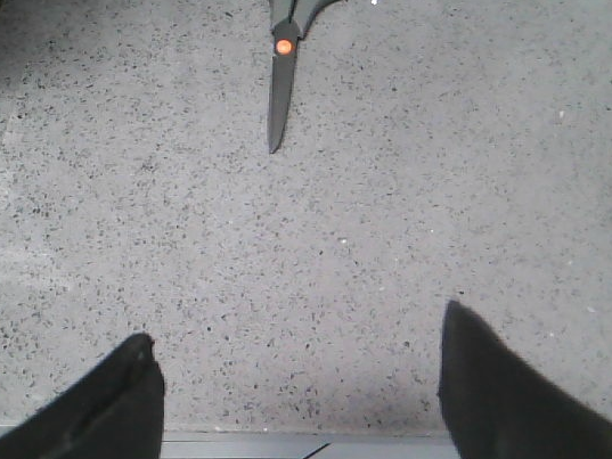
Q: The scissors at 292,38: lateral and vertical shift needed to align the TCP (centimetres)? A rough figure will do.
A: left: 1 cm / up: 5 cm
